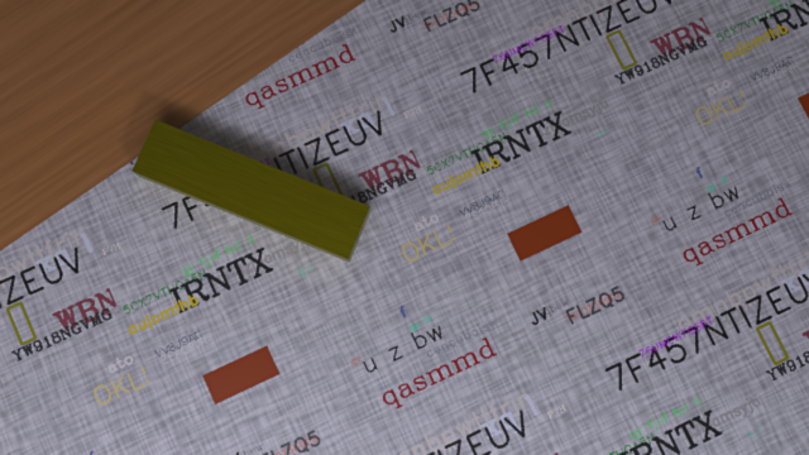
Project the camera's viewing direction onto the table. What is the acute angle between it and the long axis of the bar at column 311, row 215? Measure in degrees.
72

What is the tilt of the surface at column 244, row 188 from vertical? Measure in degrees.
90

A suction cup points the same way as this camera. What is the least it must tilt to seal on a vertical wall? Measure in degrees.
82

